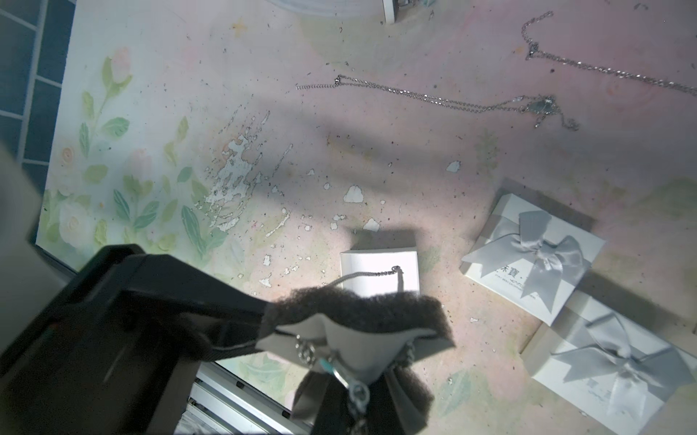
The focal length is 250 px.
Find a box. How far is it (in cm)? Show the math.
Location: (504, 281)
Edge pixels: (505, 297), (553, 217)
Apparent size = √((553 - 505)² + (297 - 217)²) = 93 px
Actual size ≈ 7.1 cm
Depth = focal length · actual size / apparent size = 250 · 7.1 / 93 = 19.1 cm
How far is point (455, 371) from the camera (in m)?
0.239
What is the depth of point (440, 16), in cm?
23.3
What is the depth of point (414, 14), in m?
0.238
